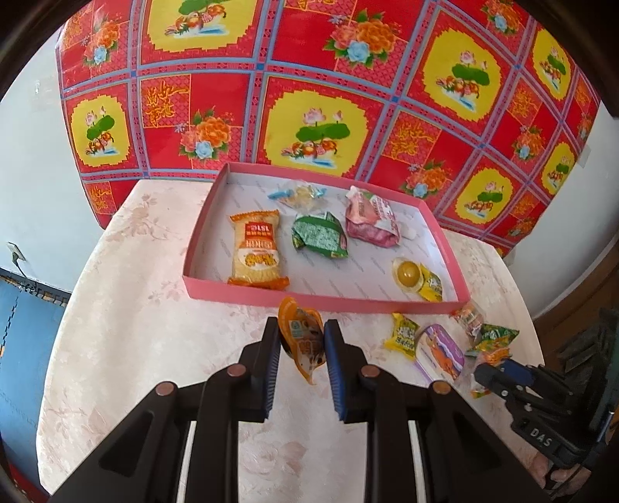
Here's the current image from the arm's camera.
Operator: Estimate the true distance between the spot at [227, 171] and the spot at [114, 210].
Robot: They're about 22.3 centimetres apart.
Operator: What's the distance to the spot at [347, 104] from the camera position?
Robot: I'd estimate 21.2 centimetres.
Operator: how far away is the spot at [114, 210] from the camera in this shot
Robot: I'd say 29.9 centimetres.
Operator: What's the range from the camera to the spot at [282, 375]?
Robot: I'd estimate 16.2 centimetres.
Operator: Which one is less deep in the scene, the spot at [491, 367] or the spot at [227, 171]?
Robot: The spot at [491, 367], it seems.
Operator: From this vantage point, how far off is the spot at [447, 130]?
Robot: Depth: 22.0 centimetres.
